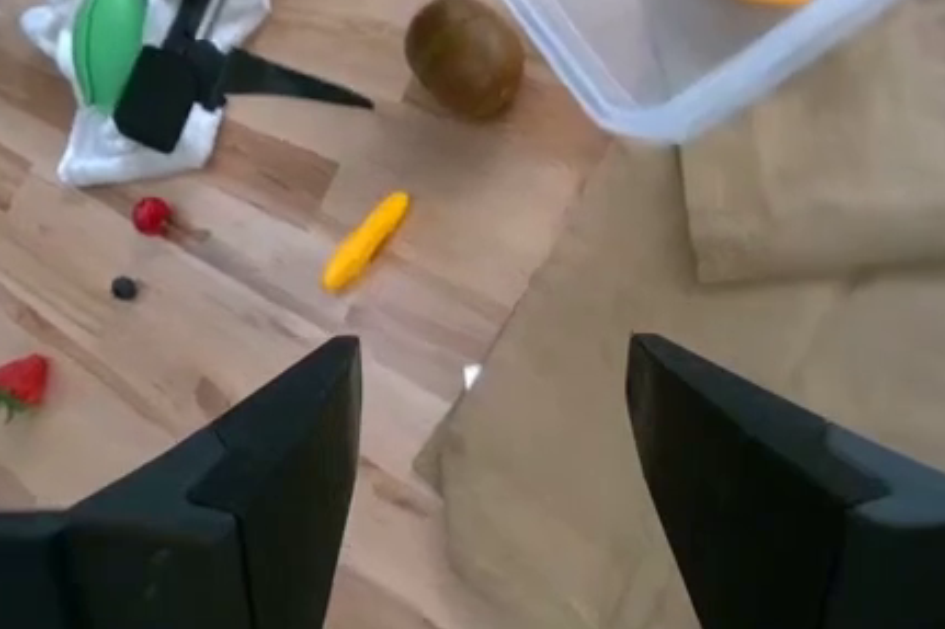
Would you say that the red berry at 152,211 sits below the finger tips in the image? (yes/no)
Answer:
no
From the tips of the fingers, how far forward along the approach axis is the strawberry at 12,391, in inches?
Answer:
11.4
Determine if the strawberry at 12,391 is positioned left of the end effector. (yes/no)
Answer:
yes
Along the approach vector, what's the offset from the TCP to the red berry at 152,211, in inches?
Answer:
13.0
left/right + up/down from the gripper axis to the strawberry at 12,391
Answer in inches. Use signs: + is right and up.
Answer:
-11.0, -7.5
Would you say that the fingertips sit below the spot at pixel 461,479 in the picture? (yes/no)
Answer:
no
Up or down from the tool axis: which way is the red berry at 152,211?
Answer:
down
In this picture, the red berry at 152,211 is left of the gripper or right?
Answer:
left
